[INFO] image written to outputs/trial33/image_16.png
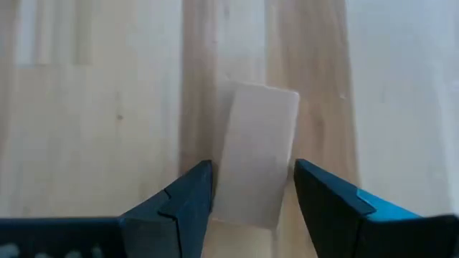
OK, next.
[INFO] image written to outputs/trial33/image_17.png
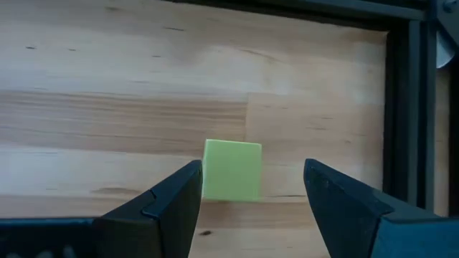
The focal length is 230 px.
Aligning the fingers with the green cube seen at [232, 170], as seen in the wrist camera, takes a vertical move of 0.6 cm down.
